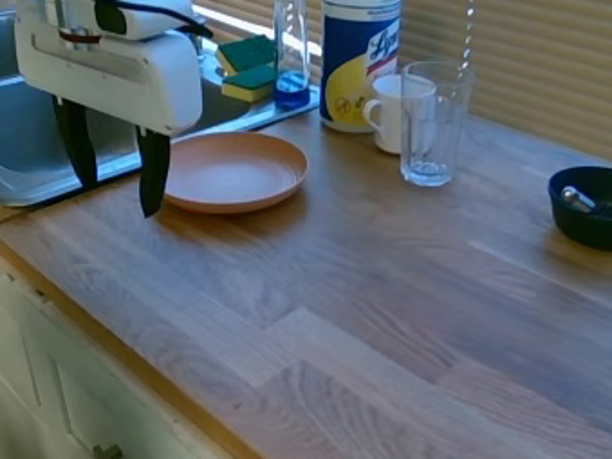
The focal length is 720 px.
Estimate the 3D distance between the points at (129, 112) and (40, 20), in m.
0.12
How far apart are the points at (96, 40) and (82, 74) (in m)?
0.05
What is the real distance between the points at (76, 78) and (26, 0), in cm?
9.1
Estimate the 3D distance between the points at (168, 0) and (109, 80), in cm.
8.8
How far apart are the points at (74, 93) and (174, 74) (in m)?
0.12
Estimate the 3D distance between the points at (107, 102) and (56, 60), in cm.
6.5
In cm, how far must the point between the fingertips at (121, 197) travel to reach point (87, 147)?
5.8
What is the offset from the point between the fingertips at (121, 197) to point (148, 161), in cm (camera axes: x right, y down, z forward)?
4.0, -2.8, -6.7
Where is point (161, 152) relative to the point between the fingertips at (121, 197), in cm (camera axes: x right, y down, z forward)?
5.0, -3.6, -5.9
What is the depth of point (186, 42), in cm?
56.4
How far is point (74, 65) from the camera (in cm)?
61.1
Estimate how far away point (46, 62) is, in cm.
63.3
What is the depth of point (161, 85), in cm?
55.1
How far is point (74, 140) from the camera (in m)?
0.67
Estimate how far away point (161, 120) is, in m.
0.57
